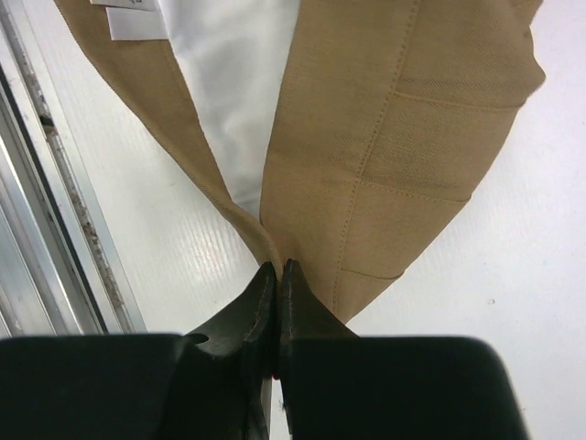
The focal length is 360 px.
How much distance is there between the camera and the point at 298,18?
21.1 cm

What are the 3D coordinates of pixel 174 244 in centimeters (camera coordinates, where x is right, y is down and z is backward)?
(-7.9, 1.4, -23.8)

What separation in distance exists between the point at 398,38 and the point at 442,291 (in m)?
0.161

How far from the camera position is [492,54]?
0.199 m

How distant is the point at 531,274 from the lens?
9.60 inches

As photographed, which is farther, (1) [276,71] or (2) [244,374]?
(1) [276,71]

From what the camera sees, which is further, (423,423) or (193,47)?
(193,47)

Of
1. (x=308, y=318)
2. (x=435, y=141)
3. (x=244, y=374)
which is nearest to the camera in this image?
(x=244, y=374)

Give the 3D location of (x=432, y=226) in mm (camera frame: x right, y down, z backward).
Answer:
(86, 3, -225)

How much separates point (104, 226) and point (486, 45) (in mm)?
254

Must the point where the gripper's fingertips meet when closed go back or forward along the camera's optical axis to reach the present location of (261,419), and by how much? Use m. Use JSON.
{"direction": "back", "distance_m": 0.080}

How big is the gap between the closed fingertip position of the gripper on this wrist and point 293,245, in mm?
76

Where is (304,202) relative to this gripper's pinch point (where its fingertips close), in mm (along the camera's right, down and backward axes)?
(11, -32, -73)

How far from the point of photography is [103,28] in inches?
6.92

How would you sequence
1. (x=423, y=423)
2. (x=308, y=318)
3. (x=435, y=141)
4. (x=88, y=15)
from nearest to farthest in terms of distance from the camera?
(x=423, y=423), (x=308, y=318), (x=88, y=15), (x=435, y=141)

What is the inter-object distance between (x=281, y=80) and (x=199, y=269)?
0.433ft

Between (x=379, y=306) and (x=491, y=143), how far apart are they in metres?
0.125

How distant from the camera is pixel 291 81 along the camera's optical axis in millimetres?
216

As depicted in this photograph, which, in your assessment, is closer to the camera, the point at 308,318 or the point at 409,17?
the point at 308,318

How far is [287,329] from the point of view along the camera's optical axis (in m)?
0.080

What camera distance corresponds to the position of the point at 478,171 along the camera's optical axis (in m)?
0.221

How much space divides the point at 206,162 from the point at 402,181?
114 mm

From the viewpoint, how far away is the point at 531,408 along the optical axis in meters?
0.259

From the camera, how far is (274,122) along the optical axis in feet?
0.724

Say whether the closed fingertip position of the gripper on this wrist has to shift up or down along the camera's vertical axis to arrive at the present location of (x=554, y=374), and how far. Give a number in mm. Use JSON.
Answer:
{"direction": "down", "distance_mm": 89}

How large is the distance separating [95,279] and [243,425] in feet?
0.720

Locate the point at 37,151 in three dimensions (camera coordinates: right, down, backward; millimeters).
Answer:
(-165, -45, -230)
